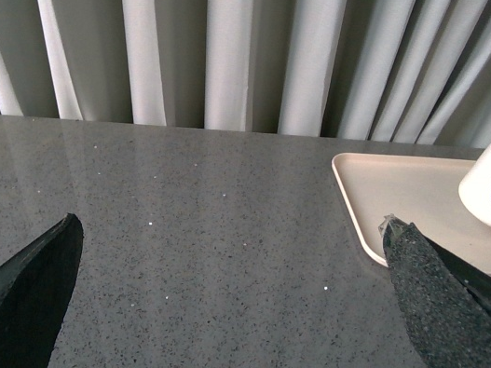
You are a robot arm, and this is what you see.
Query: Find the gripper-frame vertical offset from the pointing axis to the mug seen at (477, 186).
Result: down 0.162 m
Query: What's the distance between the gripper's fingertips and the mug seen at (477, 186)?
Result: roughly 0.415 m
